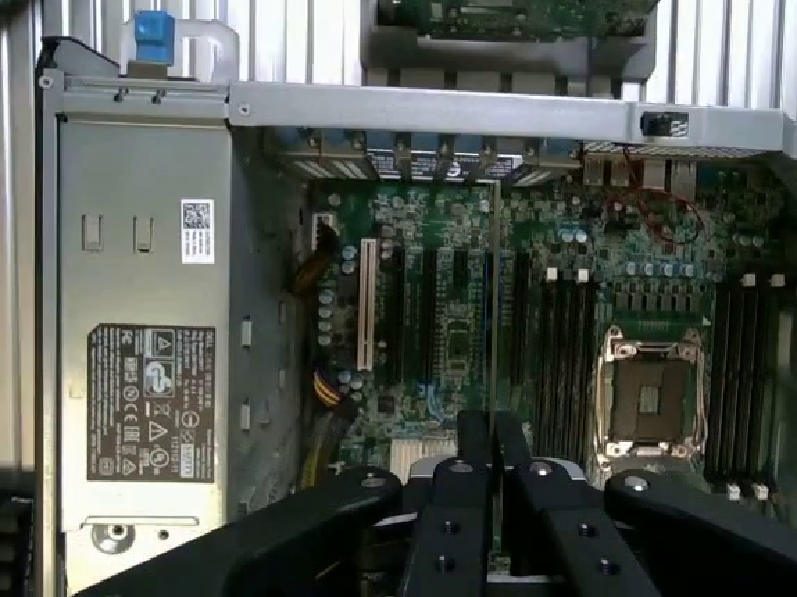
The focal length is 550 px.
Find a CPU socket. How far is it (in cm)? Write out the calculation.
Pixel: (649, 424)
Opposite edges: (595, 401), (705, 407)
Apparent size = sqrt((705 - 595)**2 + (407 - 401)**2) = 110 px
Actual size ~ 8.0 cm
Distance = focal length * actual size / apparent size = 550 * 8.0 / 110 = 40.0 cm
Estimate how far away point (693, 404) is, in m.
0.386
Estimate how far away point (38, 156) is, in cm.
21.0
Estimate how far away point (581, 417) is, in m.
0.380
